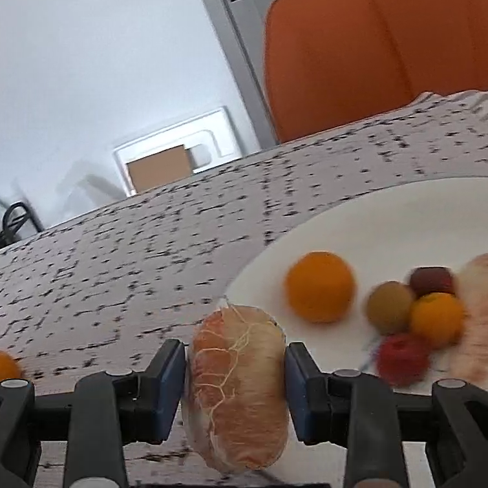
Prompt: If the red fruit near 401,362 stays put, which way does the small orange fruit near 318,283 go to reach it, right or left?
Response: Right

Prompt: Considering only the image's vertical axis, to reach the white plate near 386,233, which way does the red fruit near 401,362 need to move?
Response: Up

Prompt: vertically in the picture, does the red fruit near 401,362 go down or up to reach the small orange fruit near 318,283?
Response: Up

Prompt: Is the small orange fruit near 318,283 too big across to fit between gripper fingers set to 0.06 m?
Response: No

